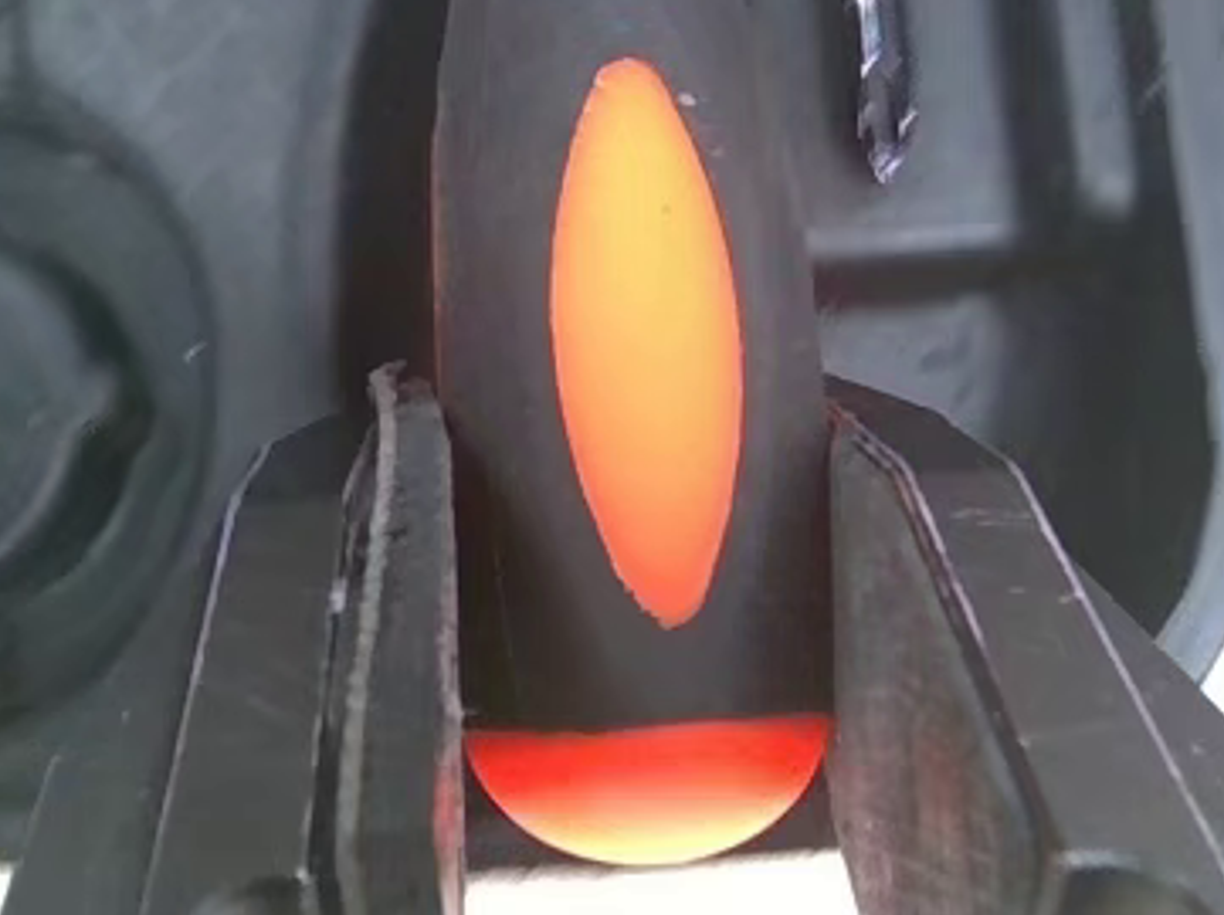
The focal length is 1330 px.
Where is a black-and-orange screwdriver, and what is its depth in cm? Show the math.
Pixel: (642, 76)
Endpoints: (436, 169), (781, 159)
Apparent span = sqrt((781 - 436)^2 + (169 - 159)^2) = 345 px
Real span: about 2.3 cm
Distance from the camera = focal length * real span / apparent span = 1330 * 2.3 / 345 = 8.9 cm
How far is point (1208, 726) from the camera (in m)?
0.06
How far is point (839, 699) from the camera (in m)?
0.08
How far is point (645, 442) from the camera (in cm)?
8.2
